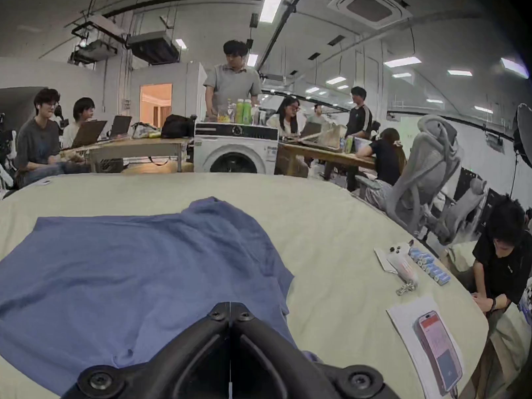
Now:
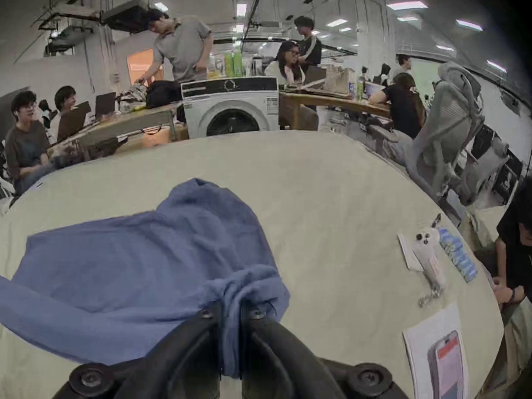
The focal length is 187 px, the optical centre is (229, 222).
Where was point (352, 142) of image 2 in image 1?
[339, 188]
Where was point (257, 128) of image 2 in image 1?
[255, 171]
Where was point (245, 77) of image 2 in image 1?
[251, 125]
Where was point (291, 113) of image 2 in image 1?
[286, 163]
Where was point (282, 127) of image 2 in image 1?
[277, 174]
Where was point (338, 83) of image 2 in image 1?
[331, 138]
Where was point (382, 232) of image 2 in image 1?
[361, 247]
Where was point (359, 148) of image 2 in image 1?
[344, 192]
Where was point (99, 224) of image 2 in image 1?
[121, 219]
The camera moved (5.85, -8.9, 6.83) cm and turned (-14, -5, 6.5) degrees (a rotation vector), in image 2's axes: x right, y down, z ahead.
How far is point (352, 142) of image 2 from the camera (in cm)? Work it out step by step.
Same point in image 1: (339, 188)
Lens distortion: too large to triangulate
Depth ≈ 70.0 cm
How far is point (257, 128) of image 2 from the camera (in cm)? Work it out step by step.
Same point in image 1: (255, 171)
Lens distortion: too large to triangulate
Depth ≈ 111.0 cm
